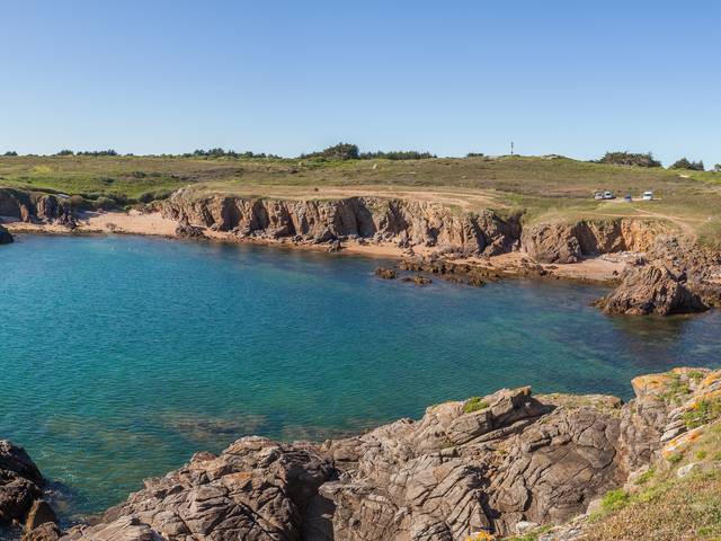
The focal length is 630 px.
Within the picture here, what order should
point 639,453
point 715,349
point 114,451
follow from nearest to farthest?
point 639,453, point 114,451, point 715,349

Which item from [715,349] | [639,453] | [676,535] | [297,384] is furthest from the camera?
[715,349]

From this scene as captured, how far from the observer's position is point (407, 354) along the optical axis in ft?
190

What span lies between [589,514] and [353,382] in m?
30.2

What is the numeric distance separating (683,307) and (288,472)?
5977 centimetres

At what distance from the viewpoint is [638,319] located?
7138cm

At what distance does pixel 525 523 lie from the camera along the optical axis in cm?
2558

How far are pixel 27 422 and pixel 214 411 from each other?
12040mm

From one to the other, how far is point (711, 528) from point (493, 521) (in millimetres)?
12296

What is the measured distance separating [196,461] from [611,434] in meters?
21.6

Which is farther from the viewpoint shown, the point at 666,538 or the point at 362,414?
the point at 362,414

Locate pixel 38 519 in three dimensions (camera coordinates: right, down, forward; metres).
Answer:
(-15.54, 12.00, 30.45)

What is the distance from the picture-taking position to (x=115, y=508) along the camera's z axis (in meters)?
31.0

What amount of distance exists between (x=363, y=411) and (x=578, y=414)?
17955 mm

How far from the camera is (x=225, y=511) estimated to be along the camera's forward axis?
90.3 ft

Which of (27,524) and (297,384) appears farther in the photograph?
(297,384)

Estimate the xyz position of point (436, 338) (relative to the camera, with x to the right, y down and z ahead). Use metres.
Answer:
(7.60, 6.81, 62.97)

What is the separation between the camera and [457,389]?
49500mm

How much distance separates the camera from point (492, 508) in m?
27.7

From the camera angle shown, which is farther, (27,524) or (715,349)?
(715,349)

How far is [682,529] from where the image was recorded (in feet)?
54.0

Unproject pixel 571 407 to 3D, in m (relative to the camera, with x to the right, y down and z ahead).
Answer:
(11.07, 7.17, 33.03)

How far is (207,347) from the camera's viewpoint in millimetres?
57781
